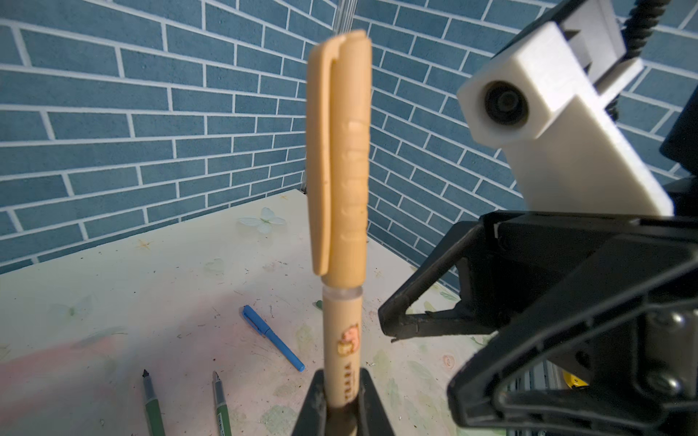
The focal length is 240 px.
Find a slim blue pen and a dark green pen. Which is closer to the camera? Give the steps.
Slim blue pen: pixel (251, 315), depth ≈ 39.7 cm
Dark green pen: pixel (221, 407), depth ≈ 29.5 cm
Compare the depths: 29.5 < 39.7
Closer: dark green pen
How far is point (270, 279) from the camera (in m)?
0.477
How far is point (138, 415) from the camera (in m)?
0.273
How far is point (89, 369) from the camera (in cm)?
29.1
